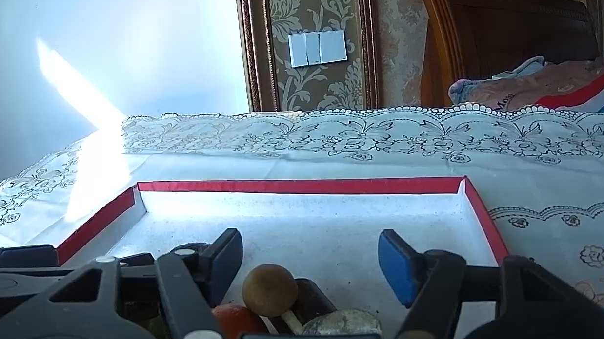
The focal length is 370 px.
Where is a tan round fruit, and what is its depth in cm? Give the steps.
Pixel: (270, 290)
Endpoints: (244, 278), (295, 303)
Size in the image = sqrt((295 - 244)^2 + (303 - 278)^2) = 57 px
Actual size: about 2.8 cm
Distance from the camera = focal length * actual size / size in the image = 370 * 2.8 / 57 = 18.2 cm
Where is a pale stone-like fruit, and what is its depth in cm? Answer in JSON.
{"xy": [345, 322], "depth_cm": 16.2}
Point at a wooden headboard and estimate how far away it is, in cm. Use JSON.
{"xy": [506, 39], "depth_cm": 128.7}
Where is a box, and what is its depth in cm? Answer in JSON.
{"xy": [301, 186], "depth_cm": 31.5}
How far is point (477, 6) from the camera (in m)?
1.20
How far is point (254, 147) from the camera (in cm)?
52.2
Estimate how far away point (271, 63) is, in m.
0.93
